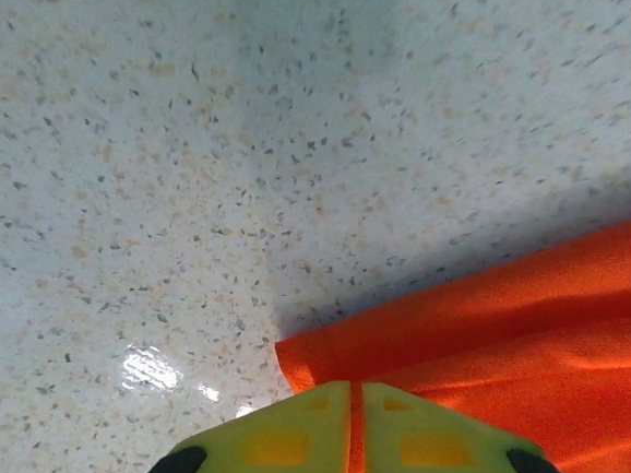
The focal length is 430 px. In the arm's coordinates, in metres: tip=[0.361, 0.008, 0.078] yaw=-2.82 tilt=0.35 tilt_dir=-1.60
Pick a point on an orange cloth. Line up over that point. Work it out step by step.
Orange cloth: at (566, 347)
Going straight down, the gripper lands at: (336, 327)
Gap right in the image ≈ 0.074 m
Gap up in the image ≈ -0.003 m
Image right, in the arm's axes = (cos(yaw), sin(yaw)) = (cos(-2.82), sin(-2.82)) = (-0.949, -0.316)
Image up, in the arm's axes = (-sin(yaw), cos(yaw)) = (0.316, -0.949)
Move = gap right × image right + gap up × image up = 0.074 × (-0.949, -0.316) + (-0.003) × (0.316, -0.949) = (-0.071, -0.021) m
Target = tip + move = (0.361, 0.008) + (-0.071, -0.021) = (0.290, -0.013) m
Length of the move = √((-0.071)² + (-0.021)²) = 0.074 m
Lined up already (within 0.02 m)? 0.074 ≥ 0.02, so no
